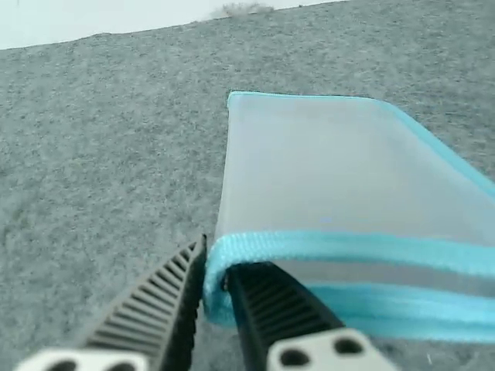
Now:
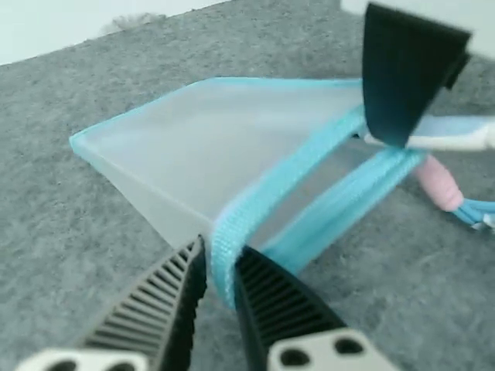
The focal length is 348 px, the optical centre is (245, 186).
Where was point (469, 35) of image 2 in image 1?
out of view
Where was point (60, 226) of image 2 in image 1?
[156, 195]
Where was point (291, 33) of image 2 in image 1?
[402, 43]
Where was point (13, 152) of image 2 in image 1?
[118, 117]
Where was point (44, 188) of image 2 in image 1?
[144, 156]
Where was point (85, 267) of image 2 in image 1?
[176, 238]
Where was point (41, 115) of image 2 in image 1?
[146, 87]
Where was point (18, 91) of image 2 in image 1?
[126, 61]
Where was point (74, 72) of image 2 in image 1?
[180, 51]
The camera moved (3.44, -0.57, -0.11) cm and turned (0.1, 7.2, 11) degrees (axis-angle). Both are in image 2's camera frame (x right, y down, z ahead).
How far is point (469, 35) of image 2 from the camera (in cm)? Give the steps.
Match in image 1: out of view, so can't triangulate
Estimated depth: about 8.8 cm
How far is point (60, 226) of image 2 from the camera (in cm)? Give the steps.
Match in image 1: (156, 195)
Lens distortion: small
Corrected for the turn = (156, 195) rotated by (-0.1, -7.2, -11) degrees = (111, 218)
Shift in x = 111 - 60 = 51 px
Pixels from centre = 111 - 245 = -134 px
Depth = (focal length * move right - pixels from centre * move ahead) / shift = (348 * 3.44 - (-134) * (-0.11)) / 51 = (1197.12 - 14.74) / 51 = 1182.38 / 51 = 23.2 cm
